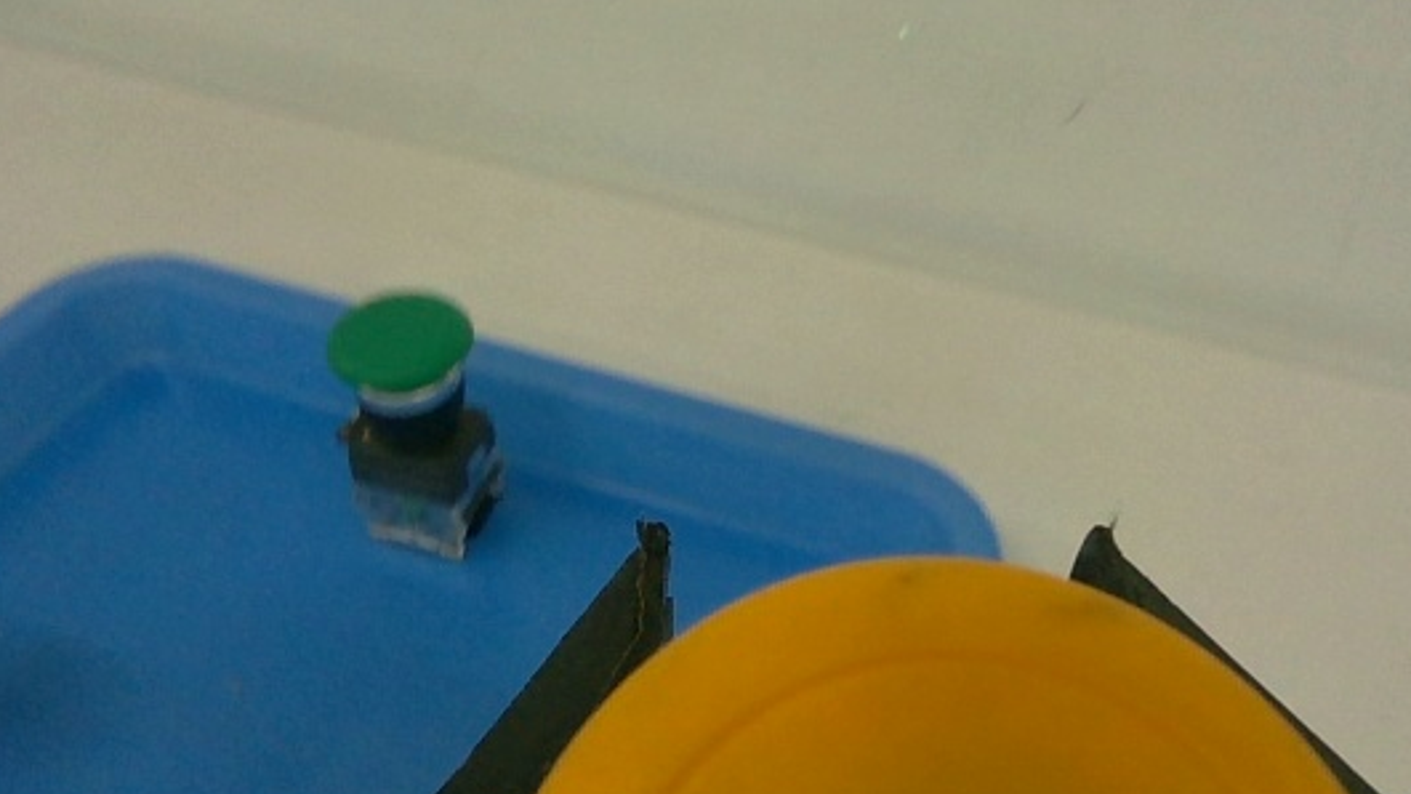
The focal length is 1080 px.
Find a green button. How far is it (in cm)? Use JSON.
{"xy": [395, 342], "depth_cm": 27.8}
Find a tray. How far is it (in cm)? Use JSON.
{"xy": [206, 691], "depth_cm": 28.2}
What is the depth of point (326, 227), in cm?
44.8
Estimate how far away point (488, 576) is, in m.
0.312
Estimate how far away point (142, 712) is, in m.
0.276
